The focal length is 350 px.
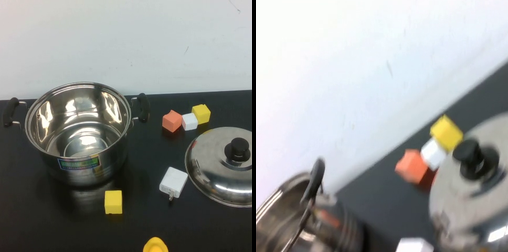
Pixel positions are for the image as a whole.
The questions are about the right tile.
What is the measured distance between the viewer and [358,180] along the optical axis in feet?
2.438

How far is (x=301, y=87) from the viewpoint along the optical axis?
68.5cm

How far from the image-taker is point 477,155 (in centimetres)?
40.9

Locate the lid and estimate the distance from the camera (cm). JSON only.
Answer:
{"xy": [506, 181], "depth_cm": 38.5}

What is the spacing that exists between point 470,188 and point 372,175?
1.083ft

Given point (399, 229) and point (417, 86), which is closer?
point (399, 229)

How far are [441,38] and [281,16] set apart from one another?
0.276 metres

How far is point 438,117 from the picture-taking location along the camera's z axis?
69.0 cm

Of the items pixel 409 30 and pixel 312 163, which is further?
pixel 312 163

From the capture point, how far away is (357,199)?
0.691 meters

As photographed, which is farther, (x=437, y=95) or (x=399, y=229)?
(x=437, y=95)

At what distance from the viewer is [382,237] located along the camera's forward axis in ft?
1.796

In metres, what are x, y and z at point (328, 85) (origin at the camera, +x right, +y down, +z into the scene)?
(-0.101, -0.078, 0.681)

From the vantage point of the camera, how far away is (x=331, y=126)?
736mm

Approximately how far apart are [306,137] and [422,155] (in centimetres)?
28.2

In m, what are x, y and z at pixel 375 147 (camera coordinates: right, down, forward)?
(-0.015, 0.047, 0.769)

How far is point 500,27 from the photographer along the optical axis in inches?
24.16

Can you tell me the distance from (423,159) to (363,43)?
9.19 inches
